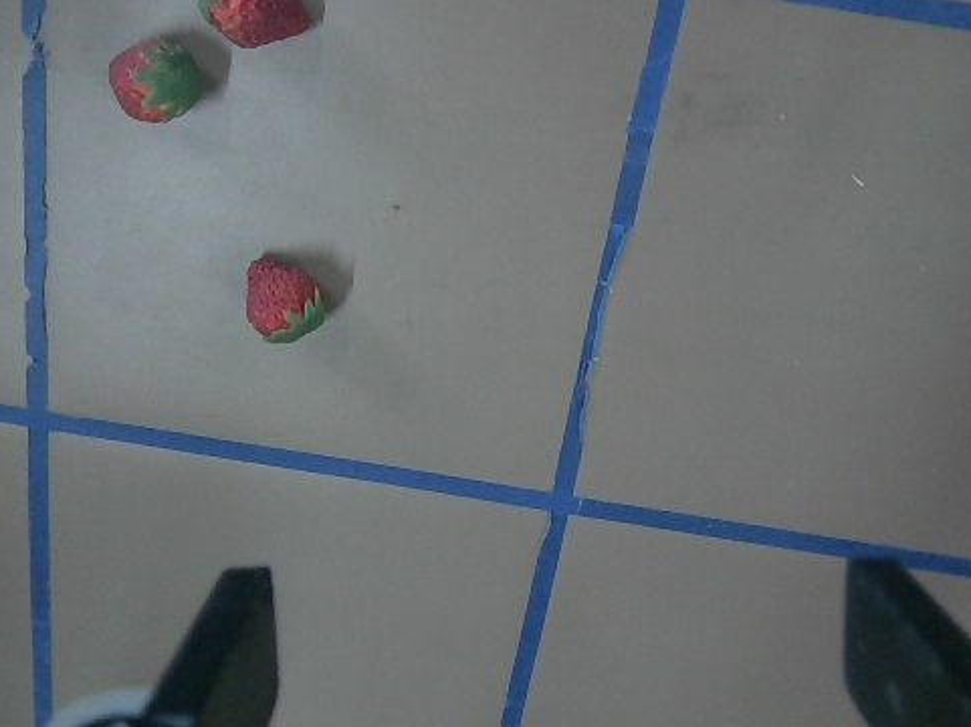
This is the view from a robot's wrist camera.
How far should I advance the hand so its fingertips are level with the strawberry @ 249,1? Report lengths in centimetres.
18.5 cm more.
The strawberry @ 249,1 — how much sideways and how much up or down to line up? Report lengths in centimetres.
Move 9.7 cm left and 12.6 cm up to align with the strawberry @ 249,1.
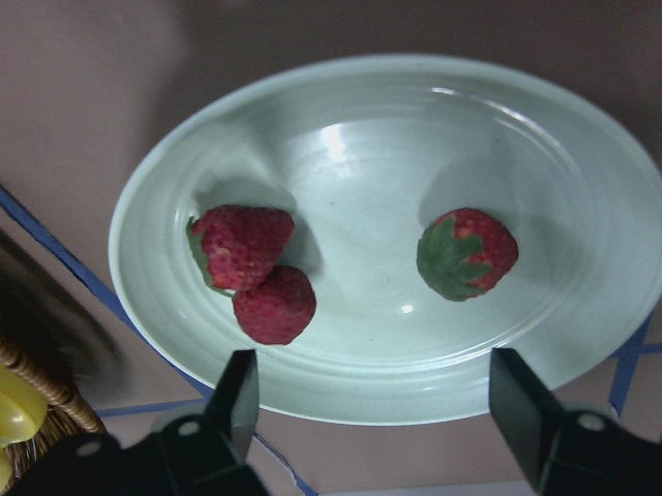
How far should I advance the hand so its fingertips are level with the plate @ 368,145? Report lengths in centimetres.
0.6 cm more.
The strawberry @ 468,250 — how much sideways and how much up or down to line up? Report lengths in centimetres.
Move 3.0 cm right and 3.8 cm up to align with the strawberry @ 468,250.
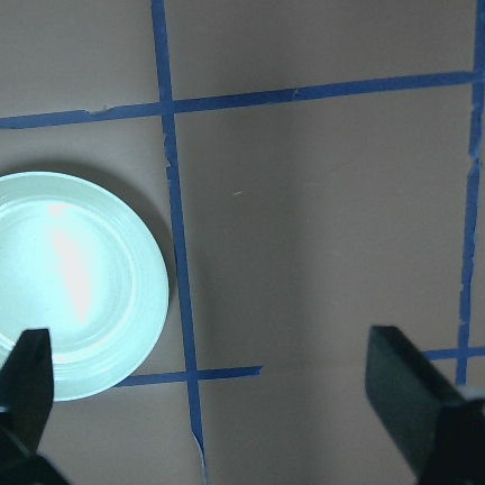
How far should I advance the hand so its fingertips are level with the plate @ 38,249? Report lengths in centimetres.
26.6 cm more.
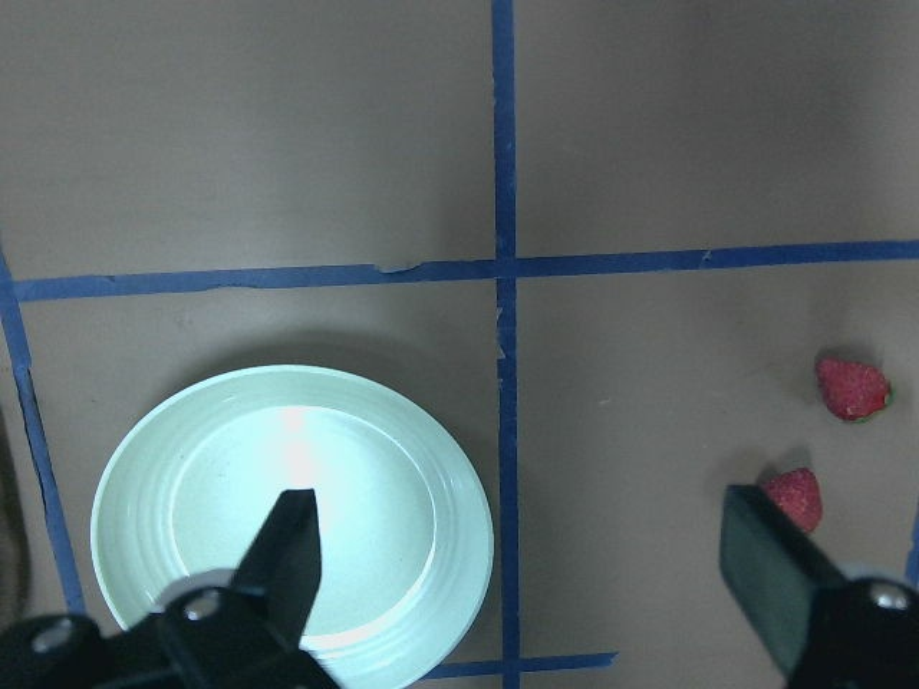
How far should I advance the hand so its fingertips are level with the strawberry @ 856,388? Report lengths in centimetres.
17.5 cm more.
